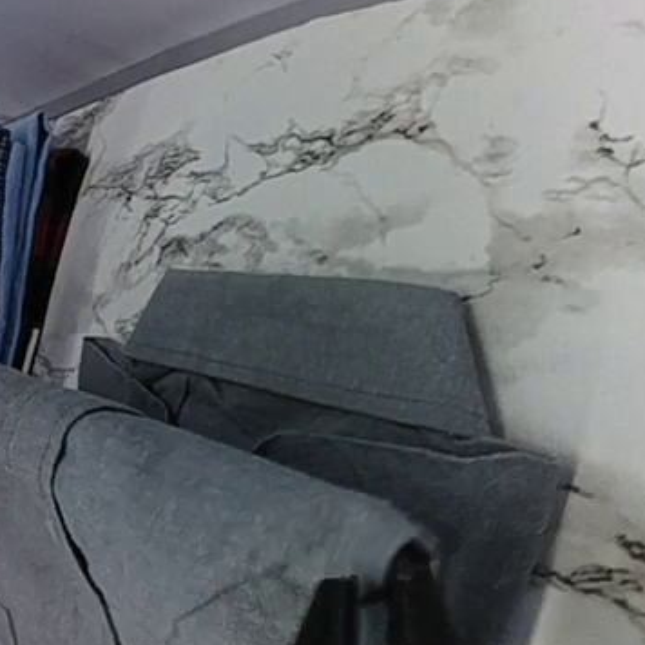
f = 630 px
Camera-to-grey cloth @ column 345, row 381 range?
A. 0.20 meters
B. 0.09 meters
A. 0.20 meters
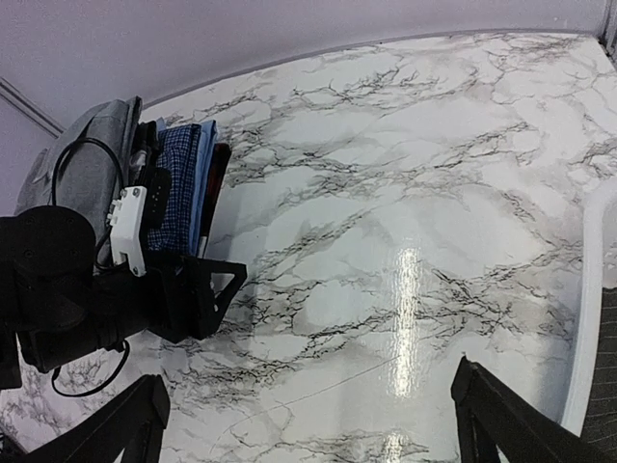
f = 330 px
Camera-to-grey cloth @ column 87, row 188 range?
A. 1.23 meters
B. 0.30 meters
C. 0.15 meters
D. 0.61 meters
B. 0.30 meters
